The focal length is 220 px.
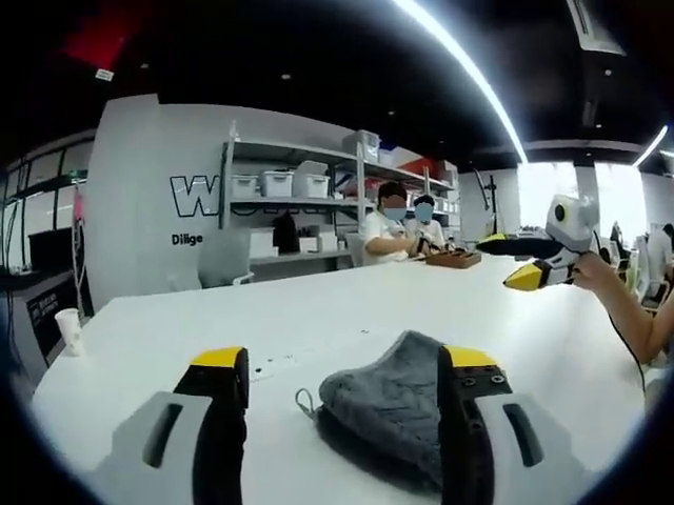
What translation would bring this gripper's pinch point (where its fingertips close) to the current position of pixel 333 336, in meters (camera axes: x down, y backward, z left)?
(0.104, -0.270, 0.012)

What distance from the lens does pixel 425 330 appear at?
0.396 metres

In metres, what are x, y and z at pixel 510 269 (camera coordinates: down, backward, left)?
(0.080, -0.829, -0.797)

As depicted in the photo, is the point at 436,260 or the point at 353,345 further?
the point at 436,260

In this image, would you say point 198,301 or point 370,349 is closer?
point 370,349

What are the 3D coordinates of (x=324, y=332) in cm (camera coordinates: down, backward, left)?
(15.2, -40.5, 3.0)

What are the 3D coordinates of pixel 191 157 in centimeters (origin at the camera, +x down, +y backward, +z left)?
(-97.3, -174.3, 152.3)

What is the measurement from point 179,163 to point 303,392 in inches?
94.22

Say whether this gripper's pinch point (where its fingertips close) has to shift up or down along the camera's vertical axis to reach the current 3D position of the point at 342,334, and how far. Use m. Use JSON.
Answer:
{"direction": "down", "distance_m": 0.102}

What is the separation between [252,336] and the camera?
38.0 cm

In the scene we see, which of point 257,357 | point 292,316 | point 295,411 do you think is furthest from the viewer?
point 292,316

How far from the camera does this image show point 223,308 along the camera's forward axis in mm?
503

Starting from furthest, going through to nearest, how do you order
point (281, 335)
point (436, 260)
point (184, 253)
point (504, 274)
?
point (184, 253), point (436, 260), point (504, 274), point (281, 335)

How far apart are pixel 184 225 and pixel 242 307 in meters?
1.817

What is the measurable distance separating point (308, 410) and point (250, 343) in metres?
0.193

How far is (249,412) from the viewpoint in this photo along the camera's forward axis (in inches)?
7.58

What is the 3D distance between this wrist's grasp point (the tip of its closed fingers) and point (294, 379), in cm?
19.7

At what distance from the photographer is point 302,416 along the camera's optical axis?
0.651ft

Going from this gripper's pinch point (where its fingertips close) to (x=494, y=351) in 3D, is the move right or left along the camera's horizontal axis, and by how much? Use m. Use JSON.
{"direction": "right", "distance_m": 0.263}

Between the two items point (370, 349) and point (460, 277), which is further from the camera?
point (460, 277)

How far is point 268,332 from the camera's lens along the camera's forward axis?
15.65 inches

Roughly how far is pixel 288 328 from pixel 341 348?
0.423 ft

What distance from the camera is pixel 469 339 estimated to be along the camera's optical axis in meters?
0.342

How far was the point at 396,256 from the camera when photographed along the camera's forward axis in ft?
4.232

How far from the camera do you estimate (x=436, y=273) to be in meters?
0.859

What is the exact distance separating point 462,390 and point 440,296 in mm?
574

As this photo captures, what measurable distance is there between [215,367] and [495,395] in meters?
0.117
